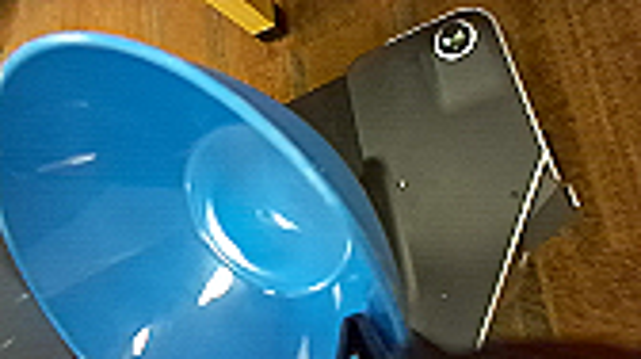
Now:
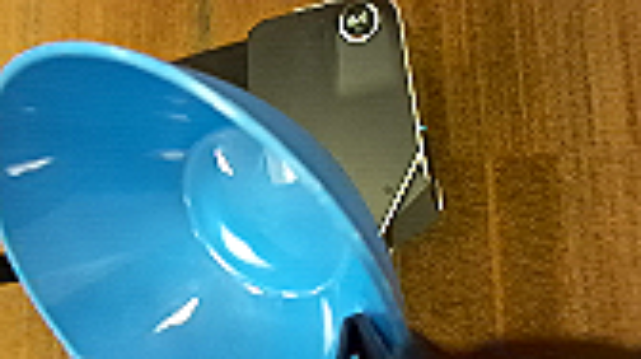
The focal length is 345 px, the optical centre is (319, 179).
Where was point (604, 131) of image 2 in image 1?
out of view
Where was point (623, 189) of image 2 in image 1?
out of view
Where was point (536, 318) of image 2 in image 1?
out of view
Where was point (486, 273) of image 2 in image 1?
out of view
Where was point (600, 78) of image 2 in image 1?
out of view
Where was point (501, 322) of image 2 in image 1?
out of view
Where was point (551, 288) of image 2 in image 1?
out of view
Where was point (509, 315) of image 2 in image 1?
out of view
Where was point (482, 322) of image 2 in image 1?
out of view
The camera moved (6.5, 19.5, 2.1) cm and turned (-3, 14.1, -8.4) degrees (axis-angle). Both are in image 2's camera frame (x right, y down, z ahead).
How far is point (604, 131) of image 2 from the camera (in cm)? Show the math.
Same point in image 1: out of view, so can't triangulate
Depth ≈ 62.5 cm
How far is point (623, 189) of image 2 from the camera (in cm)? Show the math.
Same point in image 1: out of view, so can't triangulate
Depth ≈ 61.4 cm
